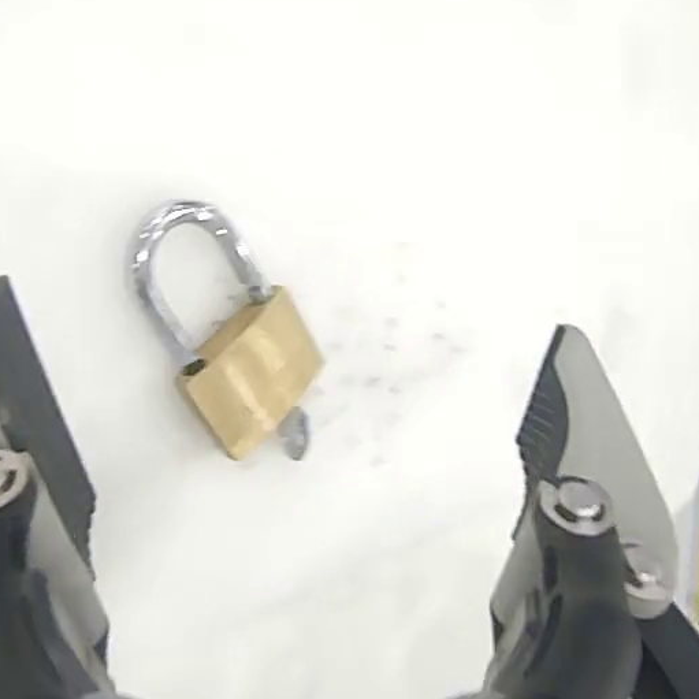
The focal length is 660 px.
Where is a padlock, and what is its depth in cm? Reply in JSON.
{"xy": [248, 376], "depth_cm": 19.6}
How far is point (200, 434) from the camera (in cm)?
20.2
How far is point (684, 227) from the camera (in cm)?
48.4
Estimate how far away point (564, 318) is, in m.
0.361
